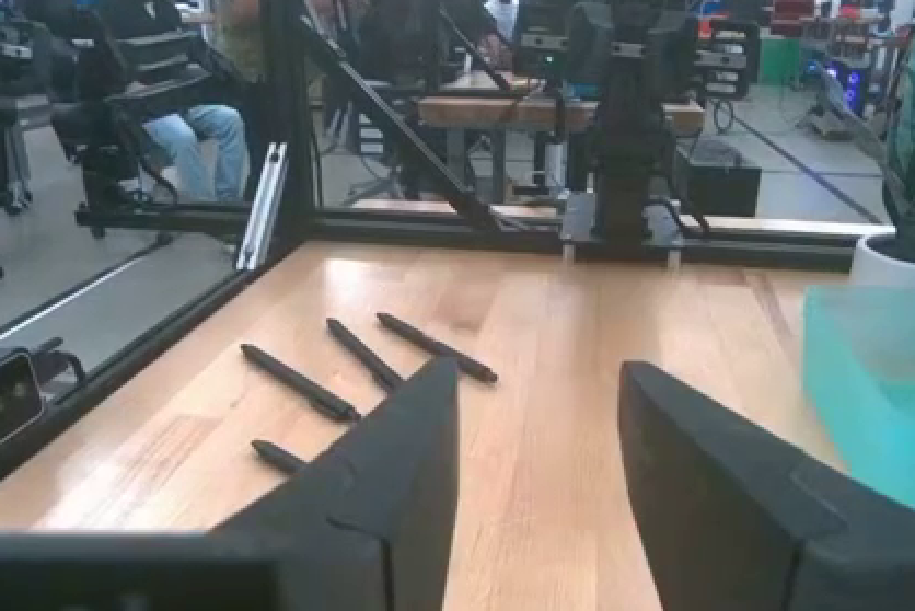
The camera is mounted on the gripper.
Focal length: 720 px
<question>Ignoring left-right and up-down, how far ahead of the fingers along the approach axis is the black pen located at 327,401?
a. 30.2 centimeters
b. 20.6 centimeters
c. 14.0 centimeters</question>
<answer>a.</answer>
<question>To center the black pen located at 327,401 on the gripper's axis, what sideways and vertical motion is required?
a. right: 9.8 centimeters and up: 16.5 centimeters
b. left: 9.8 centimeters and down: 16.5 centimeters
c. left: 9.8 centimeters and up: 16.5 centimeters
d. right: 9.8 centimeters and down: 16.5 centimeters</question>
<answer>b.</answer>
